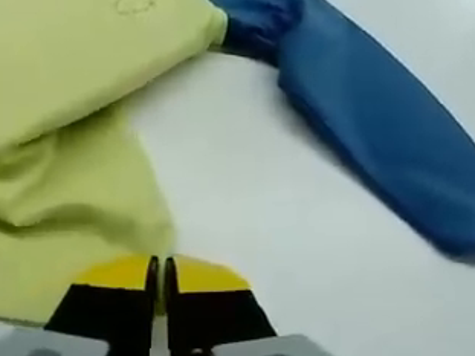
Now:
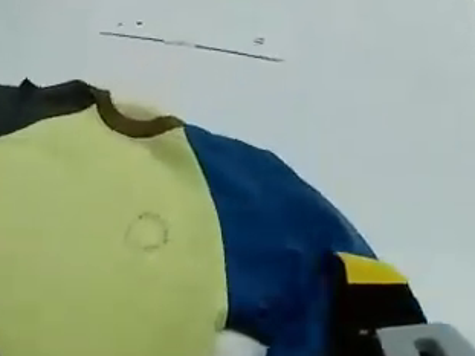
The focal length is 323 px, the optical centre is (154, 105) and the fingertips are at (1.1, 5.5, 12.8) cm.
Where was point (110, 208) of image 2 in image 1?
out of view
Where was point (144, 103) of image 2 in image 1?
out of view
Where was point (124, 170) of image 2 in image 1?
out of view
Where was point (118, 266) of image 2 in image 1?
[110, 26]
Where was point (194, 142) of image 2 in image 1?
out of view
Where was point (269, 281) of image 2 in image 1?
[256, 13]
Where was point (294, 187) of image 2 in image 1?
out of view
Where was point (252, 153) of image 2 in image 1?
out of view
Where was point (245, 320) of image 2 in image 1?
[241, 36]
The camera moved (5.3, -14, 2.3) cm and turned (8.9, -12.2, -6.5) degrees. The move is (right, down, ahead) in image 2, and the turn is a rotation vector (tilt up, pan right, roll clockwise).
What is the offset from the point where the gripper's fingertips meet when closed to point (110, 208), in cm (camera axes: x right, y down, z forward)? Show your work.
Match in image 1: out of view, so can't triangulate
Estimated depth ~ 25.9 cm
Right of the camera ~ -3.6 cm
Down from the camera ~ 8.6 cm
From the fingertips = (right, down, depth) - fingertips = (-3.6, 8.6, 25.9) - (1.1, 5.5, 12.8) = (-4.7, 3.1, 13.1) cm
Between the fingers? no
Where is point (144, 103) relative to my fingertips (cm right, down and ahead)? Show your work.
Match in image 1: out of view, so can't triangulate
Estimated depth ~ 35.3 cm
Right of the camera = (x - centre x) * depth / focal length = (144 - 154) * 35.3 / 323 = -1.1 cm
Down from the camera = (y - centre y) * depth / focal length = (103 - 105) * 35.3 / 323 = -0.2 cm
From the fingertips = (right, down, depth) - fingertips = (-1.1, -0.2, 35.3) - (1.1, 5.5, 12.8) = (-2.2, -5.7, 22.5) cm
Between the fingers? no
